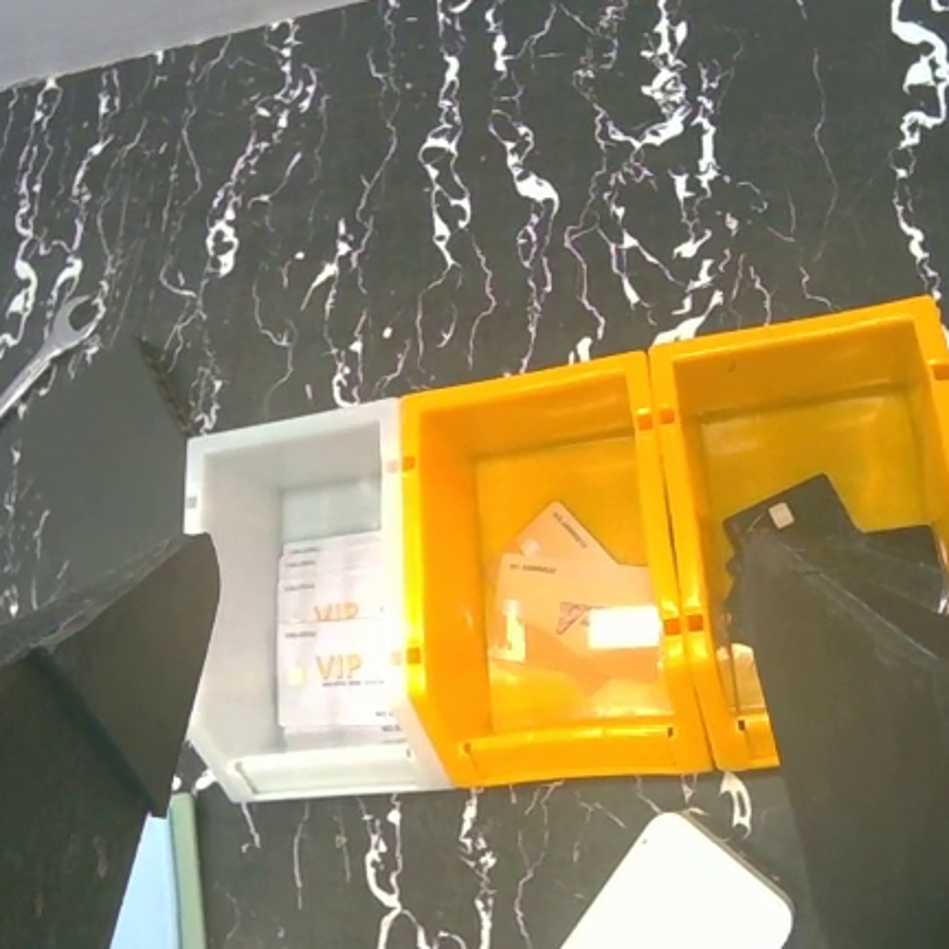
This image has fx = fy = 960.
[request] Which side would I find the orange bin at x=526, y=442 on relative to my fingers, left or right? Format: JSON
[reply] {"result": "right"}
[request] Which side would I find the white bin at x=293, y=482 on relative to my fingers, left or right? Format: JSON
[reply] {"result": "left"}
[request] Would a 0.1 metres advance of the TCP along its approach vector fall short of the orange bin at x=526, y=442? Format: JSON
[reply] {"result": true}
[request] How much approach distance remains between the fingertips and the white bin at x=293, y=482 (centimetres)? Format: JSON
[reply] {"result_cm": 24.5}
